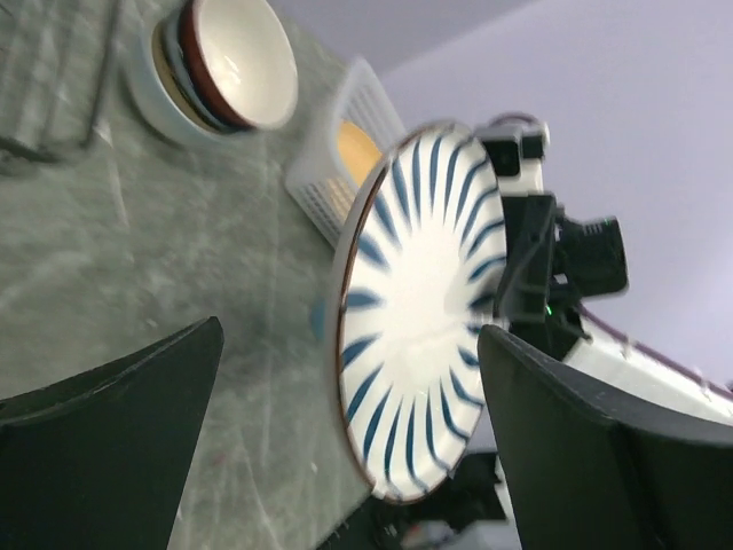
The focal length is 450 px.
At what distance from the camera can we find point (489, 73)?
2.781ft

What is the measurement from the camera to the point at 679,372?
0.438m

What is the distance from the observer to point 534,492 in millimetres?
98

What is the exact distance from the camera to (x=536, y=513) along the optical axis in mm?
96

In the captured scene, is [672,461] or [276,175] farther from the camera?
[276,175]

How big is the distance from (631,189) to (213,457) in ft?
2.471

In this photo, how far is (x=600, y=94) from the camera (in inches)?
30.10

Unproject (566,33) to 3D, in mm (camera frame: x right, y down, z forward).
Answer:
(356, -431, 783)

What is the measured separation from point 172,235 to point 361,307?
0.884 ft

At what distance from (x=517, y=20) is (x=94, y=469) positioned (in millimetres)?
956

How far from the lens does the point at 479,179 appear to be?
0.931ft

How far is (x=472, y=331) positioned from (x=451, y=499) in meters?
0.374

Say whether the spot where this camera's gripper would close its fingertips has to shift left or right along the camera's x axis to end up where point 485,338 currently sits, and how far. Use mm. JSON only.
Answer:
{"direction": "right", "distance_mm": 43}

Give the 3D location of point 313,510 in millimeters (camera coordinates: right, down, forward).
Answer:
(-55, 247, 473)

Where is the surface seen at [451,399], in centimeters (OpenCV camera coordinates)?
(5.4, 7.6, 28.0)

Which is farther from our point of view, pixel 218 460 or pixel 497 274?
pixel 218 460

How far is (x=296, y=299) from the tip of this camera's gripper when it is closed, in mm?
398

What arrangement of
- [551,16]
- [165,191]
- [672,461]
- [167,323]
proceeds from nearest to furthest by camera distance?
[672,461]
[167,323]
[165,191]
[551,16]

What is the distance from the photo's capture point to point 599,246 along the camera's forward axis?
39.3cm

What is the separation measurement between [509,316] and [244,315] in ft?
0.871

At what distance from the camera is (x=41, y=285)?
296 mm

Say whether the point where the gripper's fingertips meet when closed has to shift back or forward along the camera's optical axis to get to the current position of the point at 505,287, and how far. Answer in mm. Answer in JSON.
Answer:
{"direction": "forward", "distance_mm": 154}

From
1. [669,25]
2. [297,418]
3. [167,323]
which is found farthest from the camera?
[669,25]

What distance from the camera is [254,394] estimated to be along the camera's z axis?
441mm

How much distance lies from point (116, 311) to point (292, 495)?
25.5cm

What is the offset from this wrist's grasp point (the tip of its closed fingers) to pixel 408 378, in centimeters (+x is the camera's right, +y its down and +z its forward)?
(2.9, 3.6, 9.0)

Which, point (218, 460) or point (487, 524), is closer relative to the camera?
point (218, 460)
